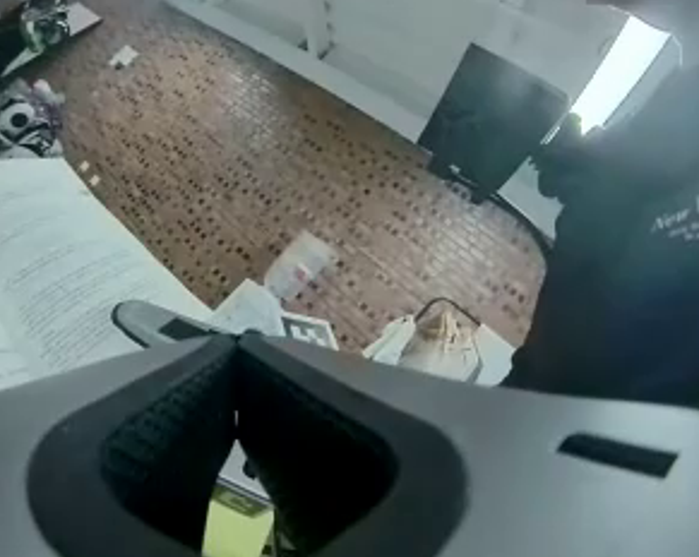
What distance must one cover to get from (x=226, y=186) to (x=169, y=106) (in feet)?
3.758

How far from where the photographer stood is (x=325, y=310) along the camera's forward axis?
2662 millimetres

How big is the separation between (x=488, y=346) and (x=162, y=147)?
2.983 m

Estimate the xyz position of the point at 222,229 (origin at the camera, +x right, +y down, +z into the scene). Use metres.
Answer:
(-0.982, -0.357, 2.740)

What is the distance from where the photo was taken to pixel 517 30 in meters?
1.889

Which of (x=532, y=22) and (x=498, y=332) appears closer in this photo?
(x=532, y=22)

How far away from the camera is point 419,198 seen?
2806mm

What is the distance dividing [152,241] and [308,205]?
1330 mm

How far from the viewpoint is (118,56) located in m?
3.021

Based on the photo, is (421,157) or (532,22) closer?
(532,22)

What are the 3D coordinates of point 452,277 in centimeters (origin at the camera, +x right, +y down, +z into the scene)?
(72.3, 0.6, 271.7)

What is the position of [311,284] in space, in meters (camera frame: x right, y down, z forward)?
(-0.270, 0.047, 2.690)

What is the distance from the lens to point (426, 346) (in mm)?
2195

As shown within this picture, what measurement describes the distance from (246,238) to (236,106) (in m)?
1.292

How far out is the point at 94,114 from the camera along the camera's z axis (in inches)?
113.79

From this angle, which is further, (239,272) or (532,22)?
(239,272)

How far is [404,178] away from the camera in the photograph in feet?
9.302

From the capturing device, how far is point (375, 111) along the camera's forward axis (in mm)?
2937

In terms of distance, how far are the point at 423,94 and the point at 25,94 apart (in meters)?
4.194

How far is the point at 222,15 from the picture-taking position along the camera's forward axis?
10.311 ft

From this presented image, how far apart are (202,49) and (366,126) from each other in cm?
199.5
